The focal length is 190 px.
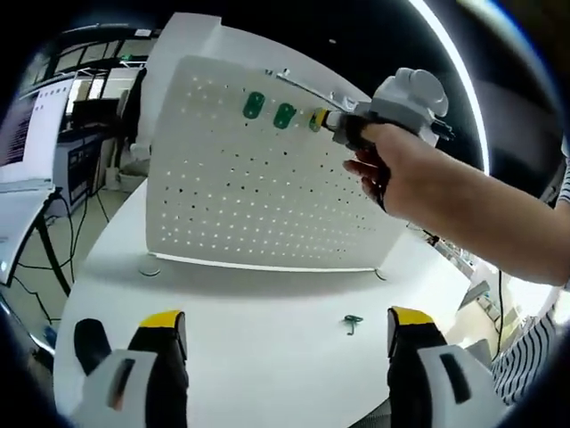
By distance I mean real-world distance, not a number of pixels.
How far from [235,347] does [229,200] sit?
24.2 cm

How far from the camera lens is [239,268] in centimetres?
39.6

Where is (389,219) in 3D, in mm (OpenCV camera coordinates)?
(308, -10, 499)

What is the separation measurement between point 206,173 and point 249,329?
10.41 inches

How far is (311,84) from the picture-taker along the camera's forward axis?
237.7cm

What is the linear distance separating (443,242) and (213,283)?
3.55 m

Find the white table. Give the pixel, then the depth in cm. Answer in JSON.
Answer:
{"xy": [249, 303], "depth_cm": 32.3}

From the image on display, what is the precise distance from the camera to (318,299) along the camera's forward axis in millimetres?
397

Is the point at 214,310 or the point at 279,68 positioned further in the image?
the point at 279,68

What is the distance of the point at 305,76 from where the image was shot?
2274 mm

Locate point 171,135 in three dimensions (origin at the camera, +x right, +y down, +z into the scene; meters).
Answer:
(-0.174, -0.134, 0.224)

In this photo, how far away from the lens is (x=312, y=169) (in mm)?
336

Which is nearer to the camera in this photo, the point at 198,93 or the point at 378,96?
the point at 378,96

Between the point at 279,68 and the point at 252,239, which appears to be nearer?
the point at 252,239

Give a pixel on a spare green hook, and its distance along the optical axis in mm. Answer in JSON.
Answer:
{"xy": [353, 323], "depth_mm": 353}

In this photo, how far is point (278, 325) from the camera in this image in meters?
0.30

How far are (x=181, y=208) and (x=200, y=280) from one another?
0.14 meters

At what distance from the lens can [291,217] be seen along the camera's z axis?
376 millimetres

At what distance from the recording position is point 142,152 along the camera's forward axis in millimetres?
1494
